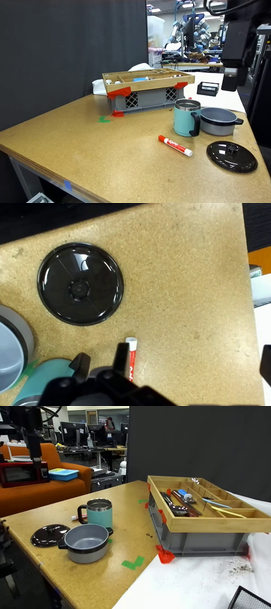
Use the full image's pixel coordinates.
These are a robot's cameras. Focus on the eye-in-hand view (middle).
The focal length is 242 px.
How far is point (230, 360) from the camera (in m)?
0.436
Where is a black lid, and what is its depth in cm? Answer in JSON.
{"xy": [80, 284], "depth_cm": 34.0}
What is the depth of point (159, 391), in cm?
44.1
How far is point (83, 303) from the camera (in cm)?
36.0
